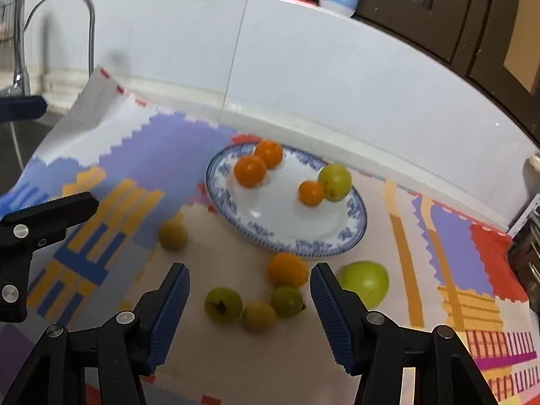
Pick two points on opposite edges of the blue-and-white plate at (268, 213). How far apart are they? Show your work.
Real size: about 21.3 cm
Edge pixels: (207, 168), (364, 231)
Size in pixels = sqrt((364 - 207)^2 + (231 - 168)^2) = 169 px
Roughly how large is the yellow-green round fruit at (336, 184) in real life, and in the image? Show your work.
Real size: about 4.9 cm
Edge pixels: (328, 165), (343, 198)
Size in pixels = sqrt((343 - 328)^2 + (198 - 165)^2) = 36 px
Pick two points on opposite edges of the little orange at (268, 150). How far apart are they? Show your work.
Real size: about 4.0 cm
Edge pixels: (260, 142), (280, 162)
Size in pixels = sqrt((280 - 260)^2 + (162 - 142)^2) = 28 px
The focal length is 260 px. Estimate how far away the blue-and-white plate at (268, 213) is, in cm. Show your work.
Distance from the camera = focal length * real size / size in pixels = 260 * 21.3 / 169 = 32.8 cm
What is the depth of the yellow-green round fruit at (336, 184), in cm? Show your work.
Distance from the camera = focal length * real size / size in pixels = 260 * 4.9 / 36 = 35.4 cm
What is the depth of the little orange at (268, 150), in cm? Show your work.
Distance from the camera = focal length * real size / size in pixels = 260 * 4.0 / 28 = 37.1 cm
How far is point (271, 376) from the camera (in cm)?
16.3
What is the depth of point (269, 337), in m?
0.188
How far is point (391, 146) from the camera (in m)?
0.390
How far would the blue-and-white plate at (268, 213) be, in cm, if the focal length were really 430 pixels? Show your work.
Distance from the camera = focal length * real size / size in pixels = 430 * 21.3 / 169 = 54.2 cm
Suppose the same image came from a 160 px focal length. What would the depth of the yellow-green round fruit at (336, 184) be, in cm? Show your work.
Distance from the camera = focal length * real size / size in pixels = 160 * 4.9 / 36 = 21.8 cm
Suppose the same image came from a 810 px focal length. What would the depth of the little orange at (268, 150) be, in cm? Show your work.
Distance from the camera = focal length * real size / size in pixels = 810 * 4.0 / 28 = 115.7 cm
